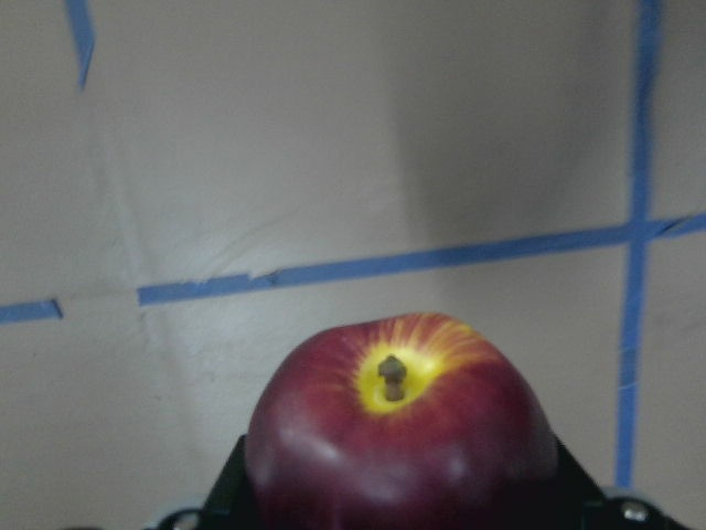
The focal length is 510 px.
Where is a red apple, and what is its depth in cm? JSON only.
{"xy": [398, 422], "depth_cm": 12.8}
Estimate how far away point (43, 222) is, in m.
0.252
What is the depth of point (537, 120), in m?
0.231
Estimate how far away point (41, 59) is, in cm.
22.8
